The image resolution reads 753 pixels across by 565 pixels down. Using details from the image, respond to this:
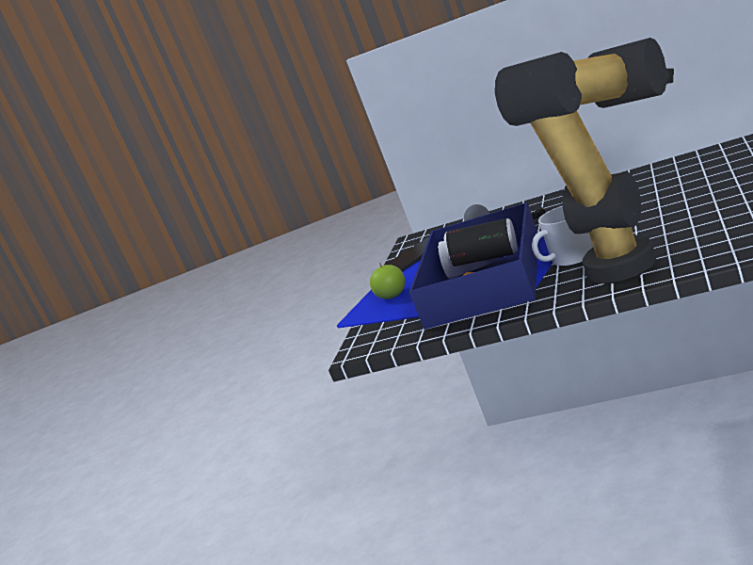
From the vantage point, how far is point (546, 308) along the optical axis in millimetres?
1477

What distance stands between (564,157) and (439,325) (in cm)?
37.1

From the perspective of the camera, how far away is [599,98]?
4.511 feet

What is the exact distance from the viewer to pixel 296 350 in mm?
3563

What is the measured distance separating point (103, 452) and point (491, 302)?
2.261 metres

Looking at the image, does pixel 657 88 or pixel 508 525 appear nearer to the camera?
pixel 657 88

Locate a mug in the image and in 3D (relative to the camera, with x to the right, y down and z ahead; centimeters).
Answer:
[560,240], at (32.2, -7.3, 158.4)

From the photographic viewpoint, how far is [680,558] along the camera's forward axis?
5.817ft

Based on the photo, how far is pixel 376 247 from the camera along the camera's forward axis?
4.424 metres

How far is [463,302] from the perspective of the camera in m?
1.543

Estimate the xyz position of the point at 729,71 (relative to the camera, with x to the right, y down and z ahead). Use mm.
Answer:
(777, -465, 1994)

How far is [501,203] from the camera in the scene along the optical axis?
223.0 centimetres

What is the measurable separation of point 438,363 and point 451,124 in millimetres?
1032

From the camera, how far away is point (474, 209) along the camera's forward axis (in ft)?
6.364

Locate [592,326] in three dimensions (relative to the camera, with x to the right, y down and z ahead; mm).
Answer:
(551, 112, 2311)

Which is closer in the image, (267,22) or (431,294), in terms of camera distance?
(431,294)

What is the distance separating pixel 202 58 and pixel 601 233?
3.969m

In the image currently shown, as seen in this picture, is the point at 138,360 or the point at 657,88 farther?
the point at 138,360
